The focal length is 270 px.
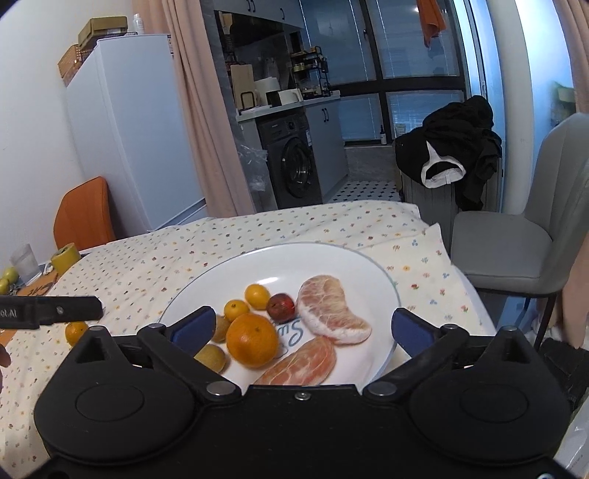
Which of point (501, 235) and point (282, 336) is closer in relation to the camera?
point (282, 336)

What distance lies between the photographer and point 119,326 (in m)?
0.28

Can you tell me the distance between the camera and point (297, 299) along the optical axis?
0.23 meters

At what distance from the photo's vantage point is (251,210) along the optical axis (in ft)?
4.57

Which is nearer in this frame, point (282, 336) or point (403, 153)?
point (282, 336)

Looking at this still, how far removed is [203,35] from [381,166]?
2004mm

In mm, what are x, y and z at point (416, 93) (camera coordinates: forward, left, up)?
(2102, -1040, 1382)

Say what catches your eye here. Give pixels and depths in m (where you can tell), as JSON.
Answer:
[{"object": "glass", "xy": [23, 262]}, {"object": "white plate", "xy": [353, 261], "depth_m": 0.251}, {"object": "dark red fruit", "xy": [281, 307], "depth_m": 0.227}, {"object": "grey chair", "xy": [523, 235], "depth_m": 0.731}, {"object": "yellow cup", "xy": [65, 254]}]

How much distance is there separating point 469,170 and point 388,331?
0.93m

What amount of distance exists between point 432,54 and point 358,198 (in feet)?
5.07

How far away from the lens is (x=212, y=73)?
41.79 inches

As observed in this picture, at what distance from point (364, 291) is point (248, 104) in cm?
165.8

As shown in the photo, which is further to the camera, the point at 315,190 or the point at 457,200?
the point at 315,190

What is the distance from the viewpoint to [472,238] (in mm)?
804

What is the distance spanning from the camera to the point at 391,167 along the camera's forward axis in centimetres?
246.1

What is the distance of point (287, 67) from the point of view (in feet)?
7.68

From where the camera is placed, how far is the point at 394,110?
2.30 meters

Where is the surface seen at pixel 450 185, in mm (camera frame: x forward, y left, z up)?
(941, -573, 228)
